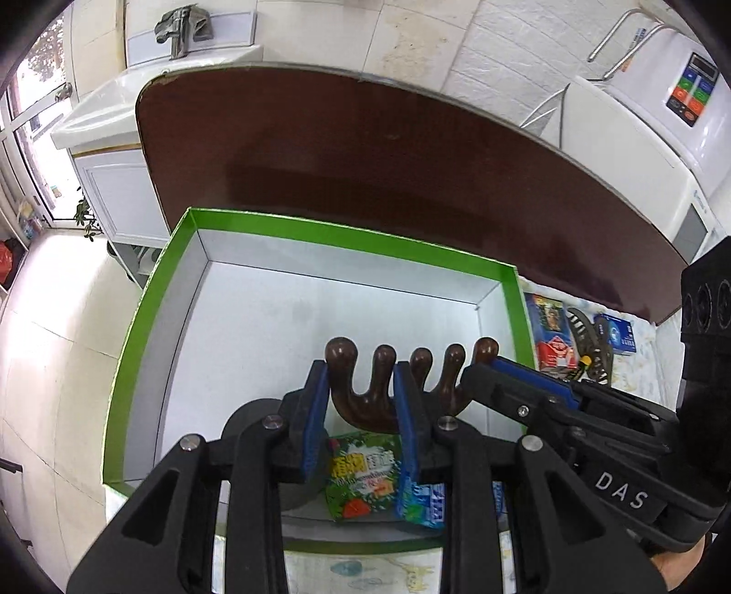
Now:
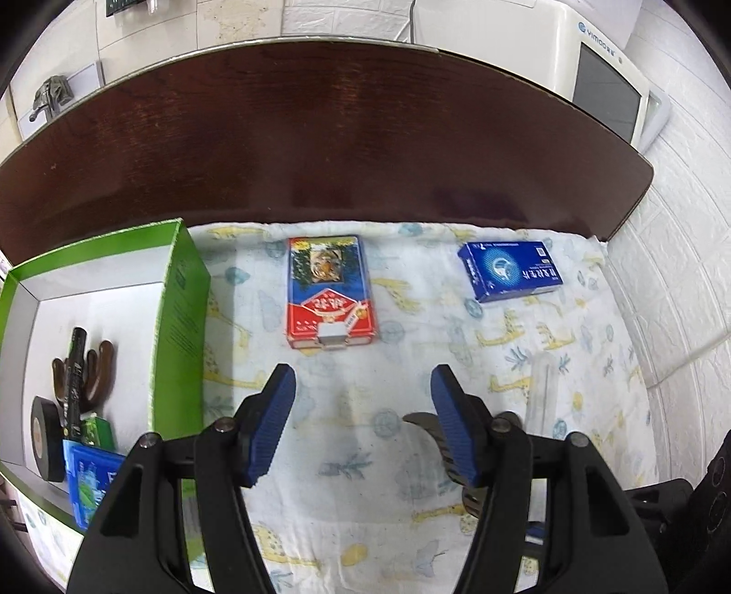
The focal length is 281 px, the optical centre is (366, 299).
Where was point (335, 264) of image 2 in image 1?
[556, 320]
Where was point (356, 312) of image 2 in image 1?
[569, 353]
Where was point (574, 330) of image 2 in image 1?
[637, 382]
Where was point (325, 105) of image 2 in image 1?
[601, 232]
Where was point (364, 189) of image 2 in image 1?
[579, 276]
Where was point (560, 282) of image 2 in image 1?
[635, 351]
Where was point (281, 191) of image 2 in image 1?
[547, 264]
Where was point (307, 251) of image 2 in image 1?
[543, 307]
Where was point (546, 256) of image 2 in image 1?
[631, 332]
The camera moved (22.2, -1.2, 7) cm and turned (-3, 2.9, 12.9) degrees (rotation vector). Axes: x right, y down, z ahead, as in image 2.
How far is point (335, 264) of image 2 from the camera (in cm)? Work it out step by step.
In image 1: (556, 320)
Lens distortion: too large to triangulate
Estimated depth ≈ 20.4 cm
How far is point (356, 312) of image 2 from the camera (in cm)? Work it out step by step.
In image 1: (569, 353)
Lens distortion: too large to triangulate
Estimated depth ≈ 18.8 cm
